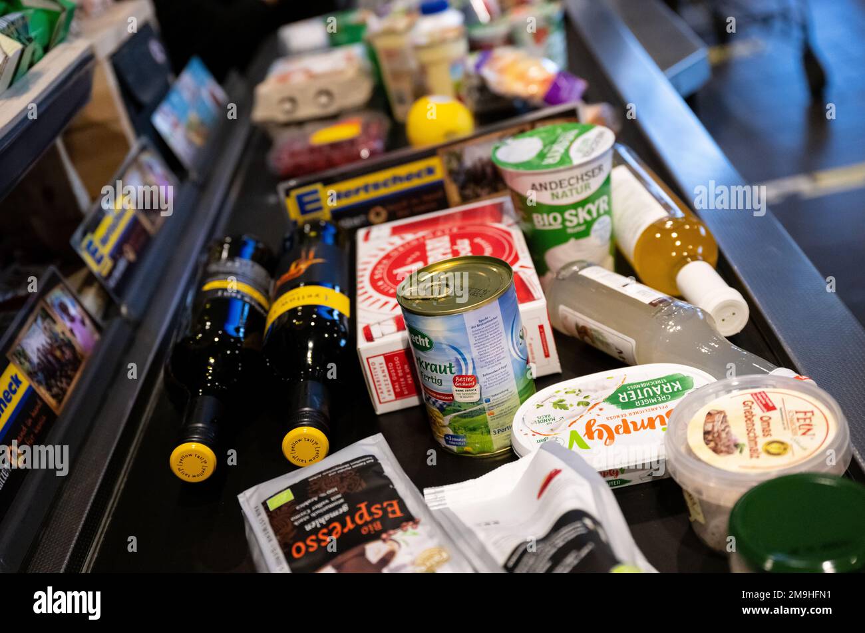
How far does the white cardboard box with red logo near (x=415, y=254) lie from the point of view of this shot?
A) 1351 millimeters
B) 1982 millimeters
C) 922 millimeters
C

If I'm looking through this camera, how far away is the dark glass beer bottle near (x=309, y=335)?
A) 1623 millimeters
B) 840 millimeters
B

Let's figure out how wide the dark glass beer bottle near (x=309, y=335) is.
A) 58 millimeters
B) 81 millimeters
A

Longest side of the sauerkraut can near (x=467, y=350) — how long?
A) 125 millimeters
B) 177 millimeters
A

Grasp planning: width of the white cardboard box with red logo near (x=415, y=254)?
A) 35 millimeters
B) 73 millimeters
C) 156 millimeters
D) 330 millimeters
C

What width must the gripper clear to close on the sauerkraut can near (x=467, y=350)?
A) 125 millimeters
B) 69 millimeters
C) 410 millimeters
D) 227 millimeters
B

